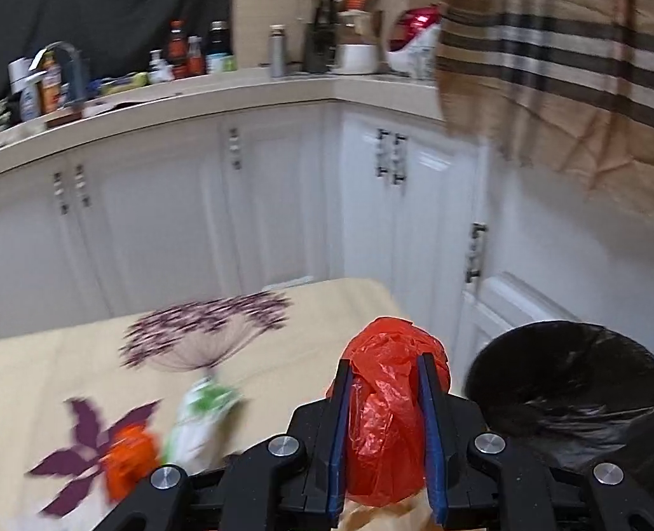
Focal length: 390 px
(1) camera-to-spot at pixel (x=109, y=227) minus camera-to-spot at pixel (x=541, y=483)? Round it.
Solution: approximately 91 cm
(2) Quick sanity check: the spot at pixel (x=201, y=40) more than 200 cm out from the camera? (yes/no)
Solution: no
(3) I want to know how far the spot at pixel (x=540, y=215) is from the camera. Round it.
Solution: approximately 52 cm
